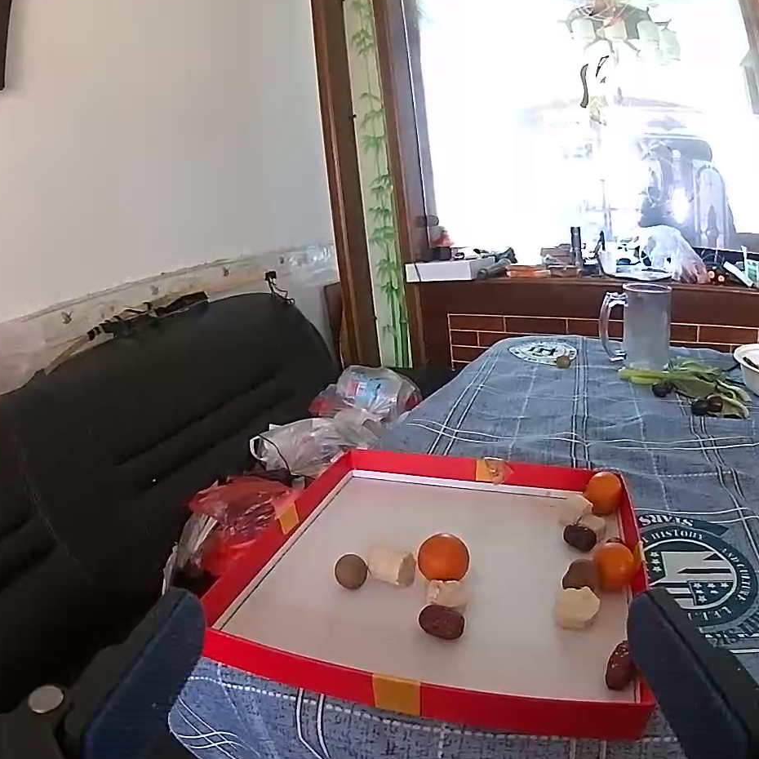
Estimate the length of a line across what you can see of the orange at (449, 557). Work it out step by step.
True span ≈ 3.3 cm
Endpoints: (417, 557), (468, 557)
Span in pixels = 468 - 417 = 51 px
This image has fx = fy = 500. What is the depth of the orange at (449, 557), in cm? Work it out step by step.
Distance = focal length × true span / span in pixels = 500 × 3.3 / 51 = 32.4 cm
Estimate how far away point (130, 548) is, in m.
0.82
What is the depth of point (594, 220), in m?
1.37
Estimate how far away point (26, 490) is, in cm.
69.1
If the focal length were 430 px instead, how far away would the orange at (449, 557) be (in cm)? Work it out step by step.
Distance = focal length × true span / span in pixels = 430 × 3.3 / 51 = 27.8 cm
